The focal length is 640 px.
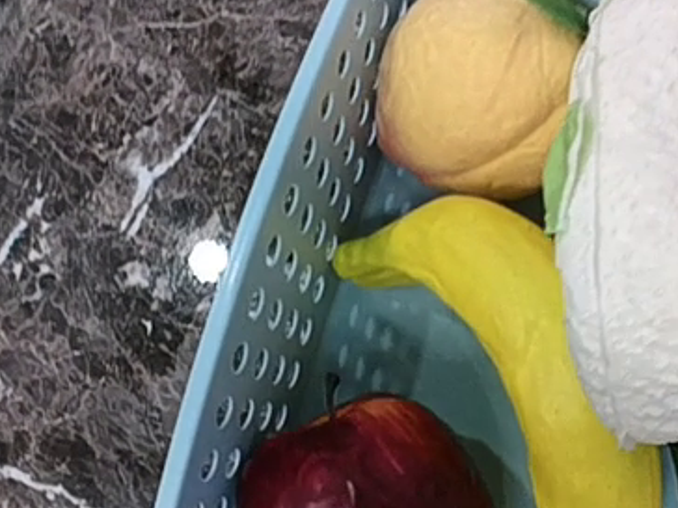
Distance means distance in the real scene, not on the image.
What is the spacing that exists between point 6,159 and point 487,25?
0.772 feet

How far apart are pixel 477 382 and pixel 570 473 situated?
0.232 ft

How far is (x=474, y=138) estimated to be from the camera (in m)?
0.180

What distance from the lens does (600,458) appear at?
145 mm

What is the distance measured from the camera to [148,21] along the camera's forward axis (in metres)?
0.290

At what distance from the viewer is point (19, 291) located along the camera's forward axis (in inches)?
10.41

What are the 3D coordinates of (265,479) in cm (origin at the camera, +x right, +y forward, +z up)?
(-2.0, 16.2, -5.9)

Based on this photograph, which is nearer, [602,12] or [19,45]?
[602,12]

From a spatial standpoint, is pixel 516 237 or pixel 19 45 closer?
pixel 516 237

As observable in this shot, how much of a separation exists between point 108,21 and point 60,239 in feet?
0.372

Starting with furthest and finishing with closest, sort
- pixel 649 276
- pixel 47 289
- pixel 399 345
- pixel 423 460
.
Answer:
pixel 47 289 → pixel 399 345 → pixel 423 460 → pixel 649 276

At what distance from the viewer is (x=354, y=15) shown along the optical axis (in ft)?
0.587

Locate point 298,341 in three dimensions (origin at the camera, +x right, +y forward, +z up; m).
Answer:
(-0.013, 0.207, -0.028)

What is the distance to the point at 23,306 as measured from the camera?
26.2cm

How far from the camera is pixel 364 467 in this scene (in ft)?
0.501

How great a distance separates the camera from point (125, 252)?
0.259 m

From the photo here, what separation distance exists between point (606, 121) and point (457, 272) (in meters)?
0.076

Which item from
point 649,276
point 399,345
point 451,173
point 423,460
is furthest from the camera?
point 399,345

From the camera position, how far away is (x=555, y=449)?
15.1 centimetres

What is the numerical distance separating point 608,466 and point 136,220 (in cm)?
20.4

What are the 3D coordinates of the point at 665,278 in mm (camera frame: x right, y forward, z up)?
(53, 94, -3)

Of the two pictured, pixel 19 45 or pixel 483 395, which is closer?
pixel 483 395
